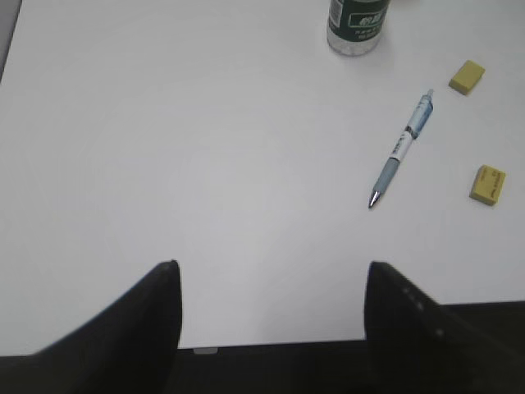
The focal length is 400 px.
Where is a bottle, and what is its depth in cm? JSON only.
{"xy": [354, 26], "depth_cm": 41.1}
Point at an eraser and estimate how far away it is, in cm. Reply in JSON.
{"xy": [487, 186], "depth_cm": 37.5}
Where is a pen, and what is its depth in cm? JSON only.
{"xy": [423, 110], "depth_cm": 41.2}
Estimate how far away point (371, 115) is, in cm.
42.4
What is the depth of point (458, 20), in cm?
46.6
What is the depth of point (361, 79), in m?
0.442
